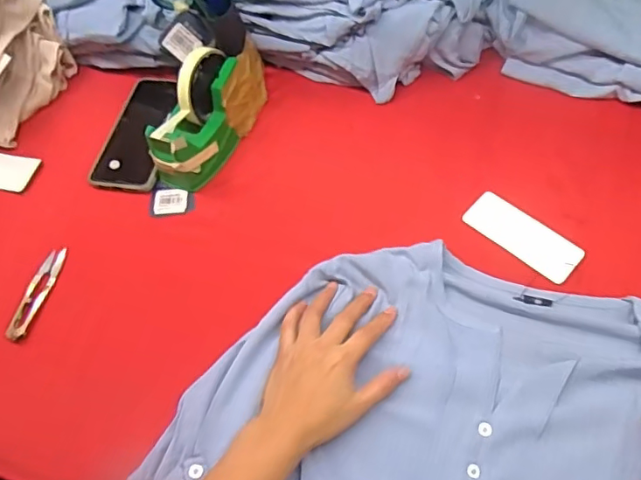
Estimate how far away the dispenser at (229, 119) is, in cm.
60.2
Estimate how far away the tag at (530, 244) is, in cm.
55.7
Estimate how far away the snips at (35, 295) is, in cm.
54.0
